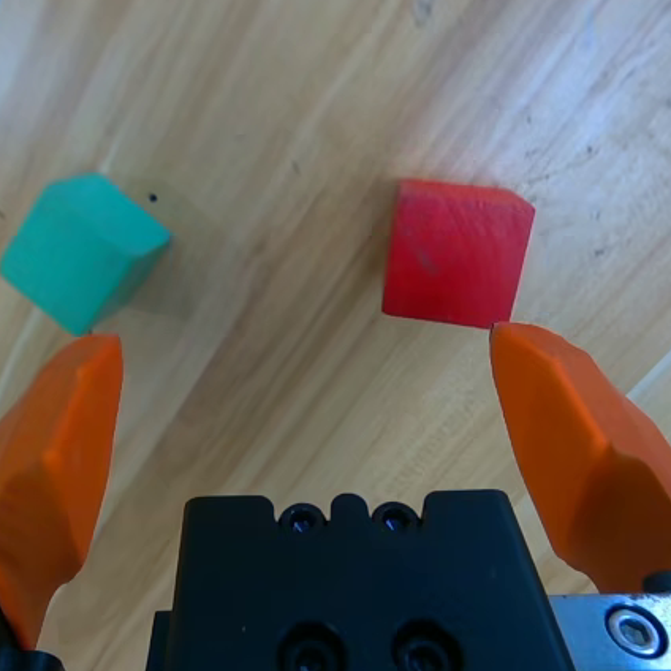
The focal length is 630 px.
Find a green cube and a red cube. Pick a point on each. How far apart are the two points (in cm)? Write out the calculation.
Green cube: at (83, 249), depth ≈ 21.5 cm
Red cube: at (456, 253), depth ≈ 19.1 cm
Offset across the image ≈ 12.2 cm
Depth offset = 21.5 − 19.1 = 2.4 cm
Total distance = √(offset across the image² + depth offset²) = √(12.2² + 2.4²) = 12.4 cm
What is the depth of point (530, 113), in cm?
21.1
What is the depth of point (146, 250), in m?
0.23
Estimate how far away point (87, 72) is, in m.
0.24
